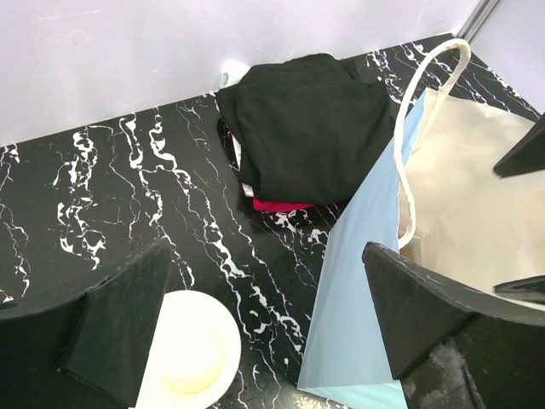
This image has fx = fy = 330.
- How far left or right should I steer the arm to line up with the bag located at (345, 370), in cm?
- 5.5 centimetres to the right
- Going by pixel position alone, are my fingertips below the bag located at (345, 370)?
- no
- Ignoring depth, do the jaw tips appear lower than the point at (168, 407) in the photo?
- no
